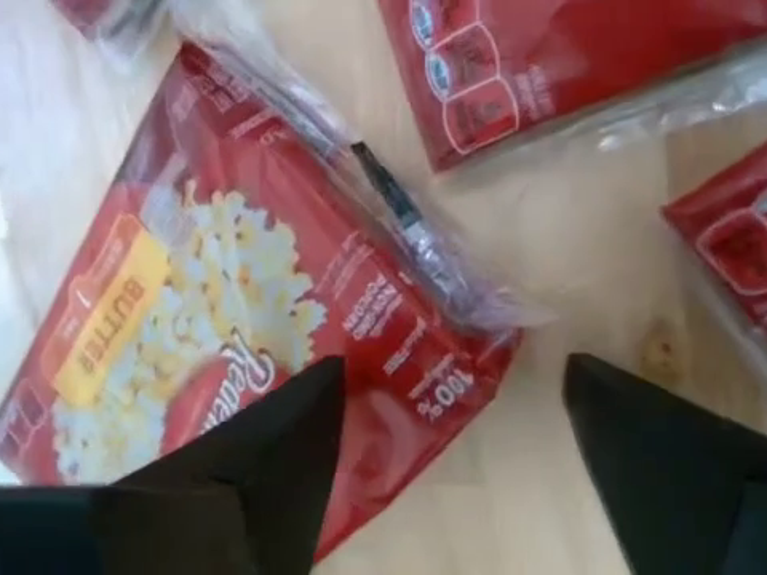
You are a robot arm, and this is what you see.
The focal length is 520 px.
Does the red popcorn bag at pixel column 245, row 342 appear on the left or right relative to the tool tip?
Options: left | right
left
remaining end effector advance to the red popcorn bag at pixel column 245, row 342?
0.3 inches
